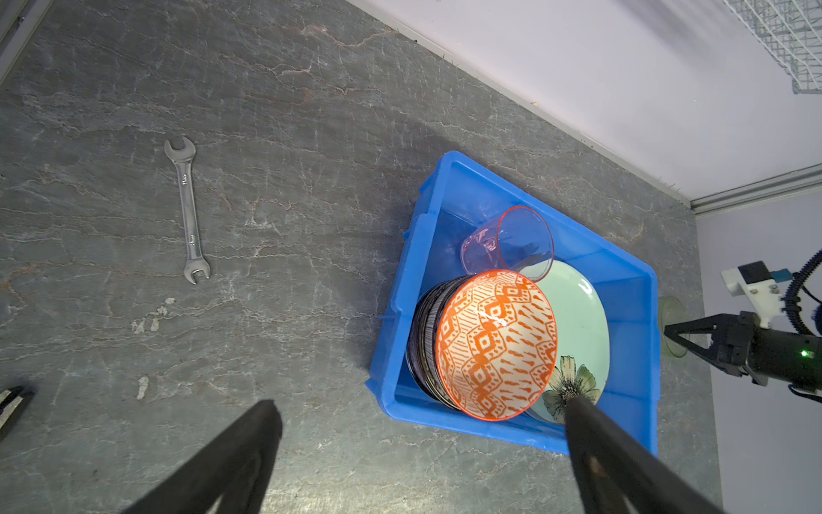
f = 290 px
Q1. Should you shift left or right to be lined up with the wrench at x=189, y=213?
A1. left

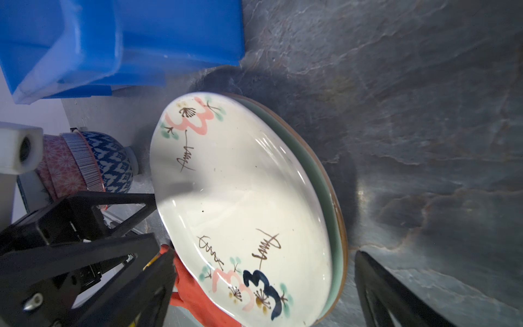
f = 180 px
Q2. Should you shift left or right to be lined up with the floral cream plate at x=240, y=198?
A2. left

